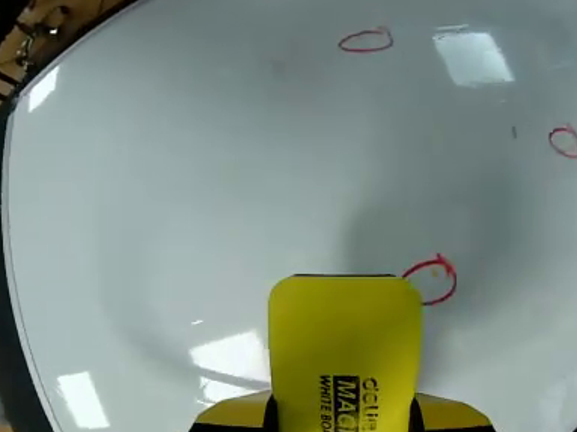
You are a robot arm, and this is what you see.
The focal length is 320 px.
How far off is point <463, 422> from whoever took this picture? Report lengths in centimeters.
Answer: It's about 6.3cm away.
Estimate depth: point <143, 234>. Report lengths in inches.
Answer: Around 7.8in.
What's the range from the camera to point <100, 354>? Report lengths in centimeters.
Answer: Around 19.5cm.
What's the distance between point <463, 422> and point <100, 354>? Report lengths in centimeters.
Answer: About 23.9cm apart.
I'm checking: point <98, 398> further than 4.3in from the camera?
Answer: Yep.
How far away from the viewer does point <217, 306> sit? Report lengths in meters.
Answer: It's roughly 0.183m from the lens.
